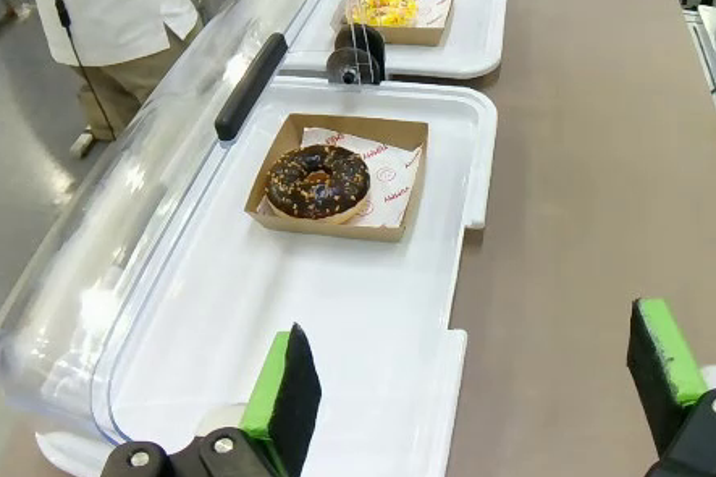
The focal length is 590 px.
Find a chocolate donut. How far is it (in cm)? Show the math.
Location: (315, 183)
Endpoints: (267, 184), (369, 184)
Size in the image = 369 - 267 = 102 px
Physical size ≈ 9.1 cm
Distance from the camera = focal length · physical size / size in the image = 590 · 9.1 / 102 = 52.6 cm
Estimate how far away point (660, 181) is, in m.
0.535
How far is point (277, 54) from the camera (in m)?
0.360
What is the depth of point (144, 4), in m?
0.981
